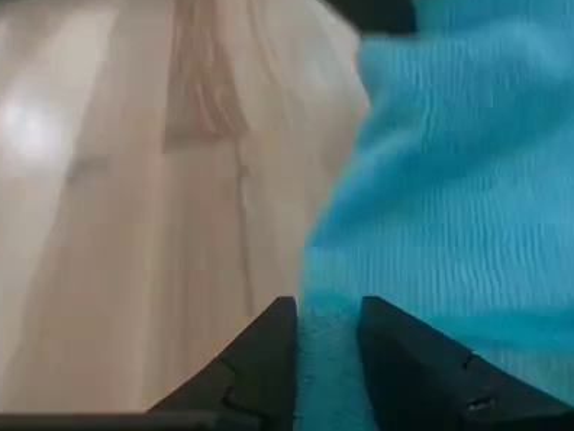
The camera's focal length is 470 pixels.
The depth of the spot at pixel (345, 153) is 18.6 centimetres.
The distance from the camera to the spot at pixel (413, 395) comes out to 7.5 centimetres.
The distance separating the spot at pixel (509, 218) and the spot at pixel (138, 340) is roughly 11.7 centimetres.
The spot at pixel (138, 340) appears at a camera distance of 14.0 centimetres.
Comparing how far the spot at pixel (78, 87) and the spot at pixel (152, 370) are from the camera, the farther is the spot at pixel (78, 87).
